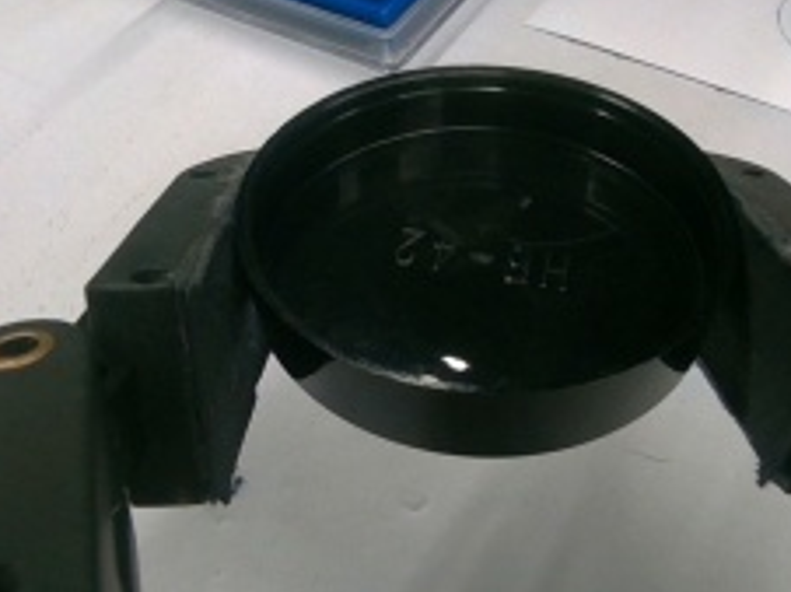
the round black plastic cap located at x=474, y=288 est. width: 0.06m
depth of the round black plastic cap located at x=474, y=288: 0.10m
